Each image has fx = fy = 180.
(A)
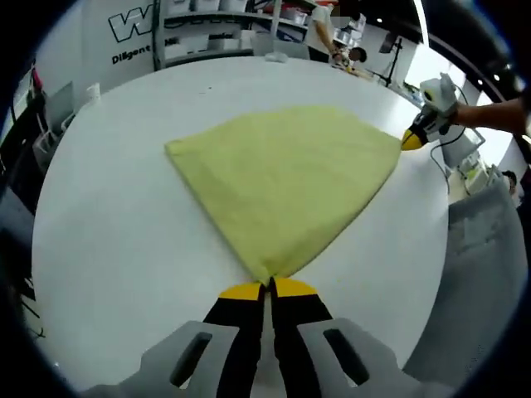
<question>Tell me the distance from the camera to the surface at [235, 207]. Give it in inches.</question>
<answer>6.3 inches from the camera.</answer>
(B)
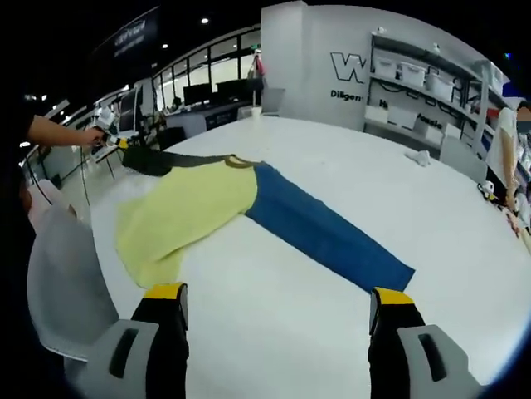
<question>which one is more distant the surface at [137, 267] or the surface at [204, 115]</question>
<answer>My answer is the surface at [204, 115].</answer>
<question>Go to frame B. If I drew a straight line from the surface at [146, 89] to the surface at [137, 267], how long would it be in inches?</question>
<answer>Approximately 272.8 inches.</answer>
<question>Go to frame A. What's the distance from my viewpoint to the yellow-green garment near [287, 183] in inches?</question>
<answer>It's roughly 7.3 inches from the lens.</answer>
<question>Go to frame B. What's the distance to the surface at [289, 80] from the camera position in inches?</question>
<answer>I'd say 82.3 inches.</answer>
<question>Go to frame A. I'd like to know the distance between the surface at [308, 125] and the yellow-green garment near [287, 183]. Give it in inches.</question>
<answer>They're about 6.0 inches apart.</answer>
